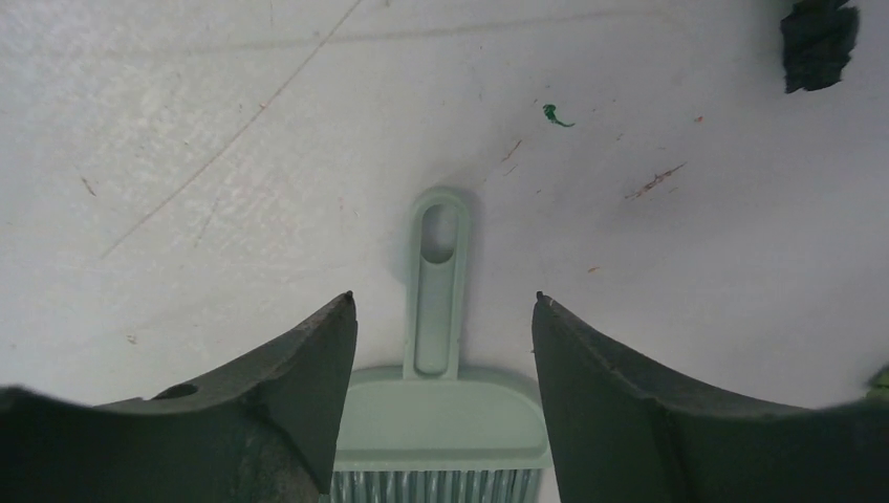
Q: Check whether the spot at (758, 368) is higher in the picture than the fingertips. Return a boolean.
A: False.
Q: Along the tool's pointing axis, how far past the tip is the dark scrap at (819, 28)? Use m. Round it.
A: Close to 0.06 m.
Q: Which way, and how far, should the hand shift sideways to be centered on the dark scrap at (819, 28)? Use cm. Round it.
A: Close to 11 cm to the right.
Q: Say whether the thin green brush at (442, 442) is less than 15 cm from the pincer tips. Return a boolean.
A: true
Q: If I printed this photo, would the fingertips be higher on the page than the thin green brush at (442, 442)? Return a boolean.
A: True.
